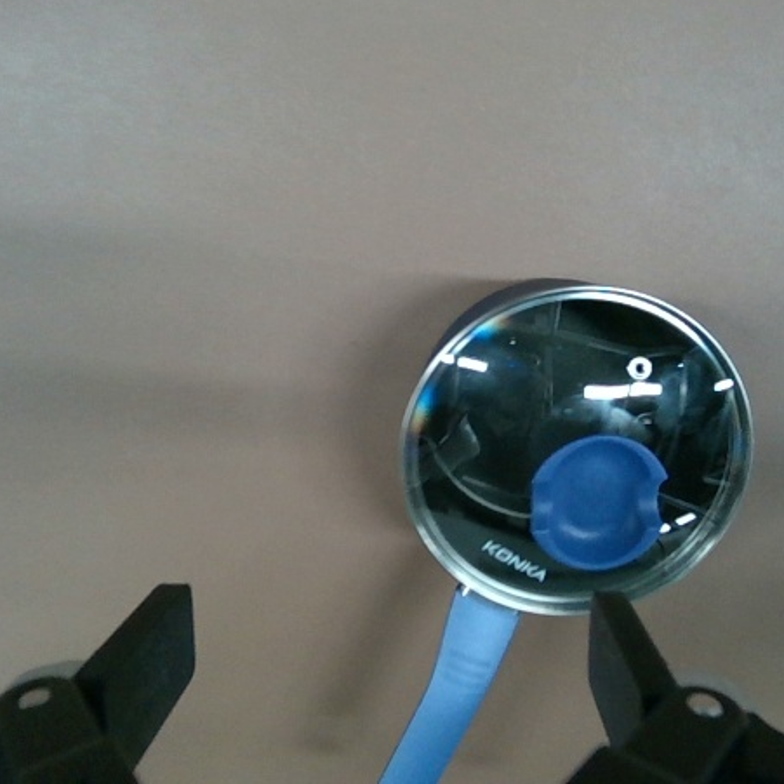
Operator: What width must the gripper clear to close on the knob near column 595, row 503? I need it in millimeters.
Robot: It measures about 56 mm.
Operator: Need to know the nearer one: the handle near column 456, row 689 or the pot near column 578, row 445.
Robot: That would be the pot.
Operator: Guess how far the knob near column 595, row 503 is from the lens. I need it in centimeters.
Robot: The camera is 28.6 cm from the knob near column 595, row 503.
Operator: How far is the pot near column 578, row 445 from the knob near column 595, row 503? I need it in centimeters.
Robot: I get 2.8 cm.
